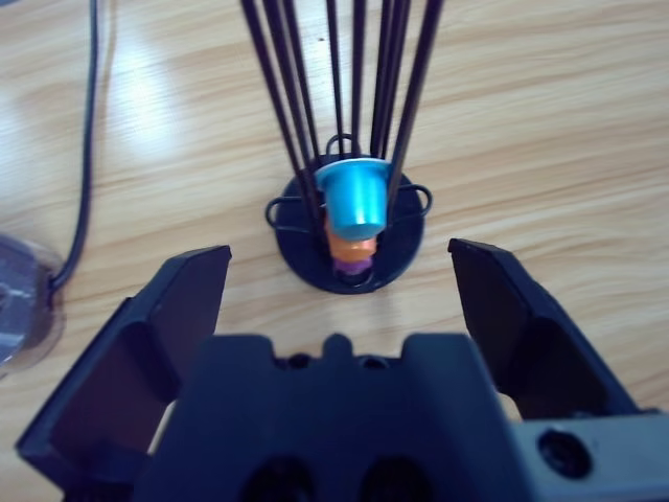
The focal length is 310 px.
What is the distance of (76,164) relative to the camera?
0.26 m

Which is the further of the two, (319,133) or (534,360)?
(319,133)

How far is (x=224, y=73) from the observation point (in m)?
0.28

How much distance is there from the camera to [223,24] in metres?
0.29

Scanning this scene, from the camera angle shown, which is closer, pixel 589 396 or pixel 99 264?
pixel 589 396

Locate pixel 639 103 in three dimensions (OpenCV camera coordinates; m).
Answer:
(0.252, -0.138, 0.254)

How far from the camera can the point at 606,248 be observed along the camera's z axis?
0.22 meters

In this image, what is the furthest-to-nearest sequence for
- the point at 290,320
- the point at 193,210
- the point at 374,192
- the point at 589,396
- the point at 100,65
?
the point at 100,65
the point at 193,210
the point at 290,320
the point at 374,192
the point at 589,396

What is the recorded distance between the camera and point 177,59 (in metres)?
0.28

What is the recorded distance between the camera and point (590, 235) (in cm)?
22.6

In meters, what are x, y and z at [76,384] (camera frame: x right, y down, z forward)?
(-0.053, 0.024, 0.061)

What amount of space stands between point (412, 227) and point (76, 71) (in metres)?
0.34

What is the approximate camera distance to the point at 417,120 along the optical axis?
25.7 centimetres

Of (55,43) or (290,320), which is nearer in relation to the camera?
(290,320)

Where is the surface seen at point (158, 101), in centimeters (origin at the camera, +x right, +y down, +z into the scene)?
(-16.1, -14.3, 27.0)

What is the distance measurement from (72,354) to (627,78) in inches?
19.51

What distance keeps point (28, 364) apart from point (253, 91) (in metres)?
0.27

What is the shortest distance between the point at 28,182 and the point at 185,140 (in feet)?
0.45

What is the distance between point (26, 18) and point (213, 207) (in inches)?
13.42

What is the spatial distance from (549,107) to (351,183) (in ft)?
0.77

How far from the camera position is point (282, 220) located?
0.23 m

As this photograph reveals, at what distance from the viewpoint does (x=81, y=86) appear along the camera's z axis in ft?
0.92

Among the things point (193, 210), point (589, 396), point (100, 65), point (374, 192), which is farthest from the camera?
point (100, 65)
